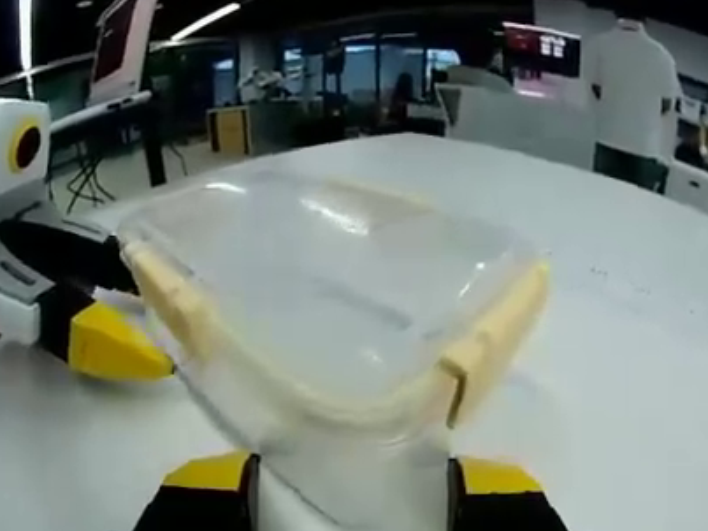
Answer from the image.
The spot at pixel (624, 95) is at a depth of 162 cm.
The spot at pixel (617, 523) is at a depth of 9 cm.
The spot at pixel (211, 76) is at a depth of 487 cm.
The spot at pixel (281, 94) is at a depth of 496 cm.
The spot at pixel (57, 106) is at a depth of 371 cm.
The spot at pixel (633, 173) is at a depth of 177 cm.
